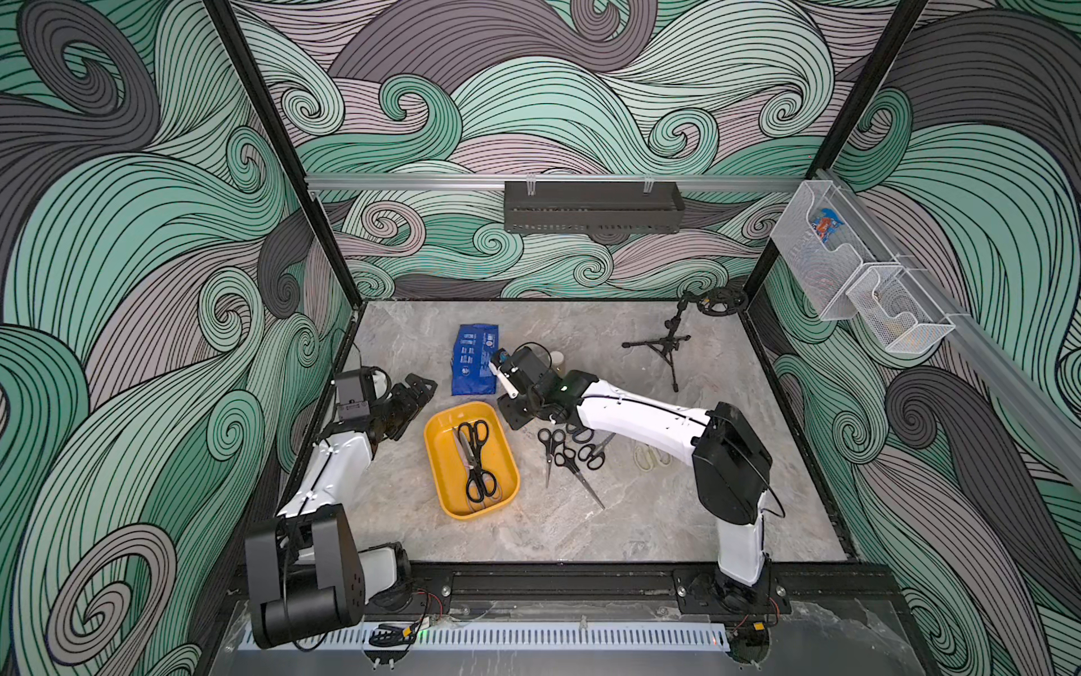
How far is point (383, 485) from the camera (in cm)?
88.1
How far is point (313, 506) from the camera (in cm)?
44.9
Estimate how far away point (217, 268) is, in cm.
73.0
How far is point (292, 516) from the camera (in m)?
0.44
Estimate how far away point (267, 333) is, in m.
0.87
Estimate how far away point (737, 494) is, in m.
0.47
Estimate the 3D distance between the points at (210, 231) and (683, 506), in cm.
104.5
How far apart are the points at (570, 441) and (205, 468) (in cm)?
69.3
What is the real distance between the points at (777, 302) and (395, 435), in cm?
103.7
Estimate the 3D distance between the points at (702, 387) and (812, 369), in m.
0.26
